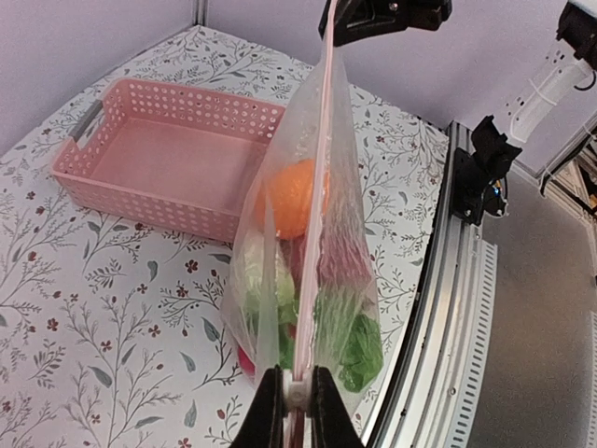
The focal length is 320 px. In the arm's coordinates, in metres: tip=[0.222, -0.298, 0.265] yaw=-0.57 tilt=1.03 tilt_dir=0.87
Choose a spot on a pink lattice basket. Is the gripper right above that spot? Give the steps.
Pink lattice basket: at (171, 156)
Going straight down, the gripper lands at: (296, 381)
Offset right in the image ≈ -0.141 m
Offset up in the image ≈ 0.322 m
Image right, in the arm's axes = (cos(yaw), sin(yaw)) = (cos(-0.57), sin(-0.57)) = (0.842, -0.540)
Image up, in the arm's axes = (-sin(yaw), cos(yaw)) = (0.540, 0.842)
Move = offset right × image right + offset up × image up = -0.141 × (0.842, -0.540) + 0.322 × (0.540, 0.842) = (0.055, 0.347) m
New position = tip + move = (0.222, -0.298) + (0.055, 0.347) = (0.277, 0.049) m
Distance to move = √(0.055² + 0.347²) = 0.351 m
Lined up (within 0.02 m)? 0.351 ≥ 0.02, so no
